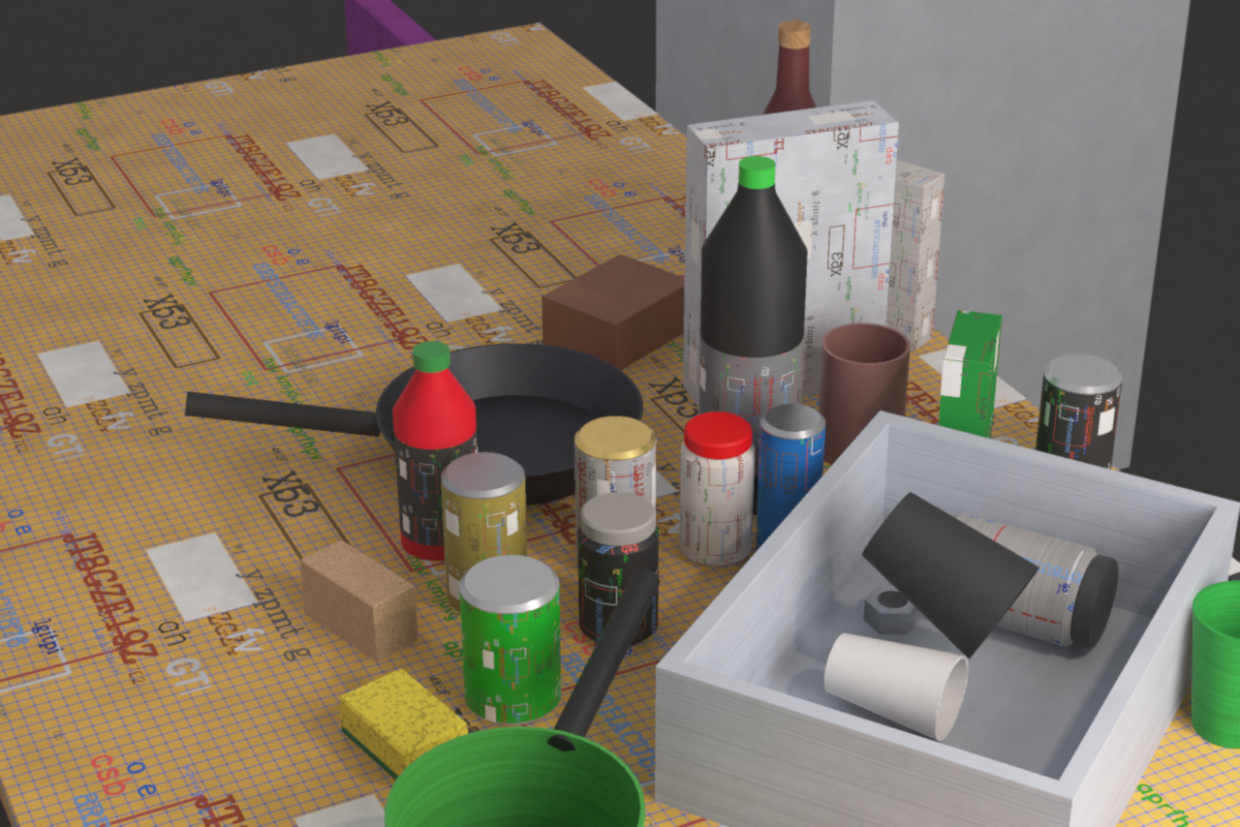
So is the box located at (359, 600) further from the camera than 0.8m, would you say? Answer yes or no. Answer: yes
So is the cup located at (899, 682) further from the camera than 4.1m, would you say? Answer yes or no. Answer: no
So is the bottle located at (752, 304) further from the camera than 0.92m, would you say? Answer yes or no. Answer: yes
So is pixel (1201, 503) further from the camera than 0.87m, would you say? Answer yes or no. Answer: yes
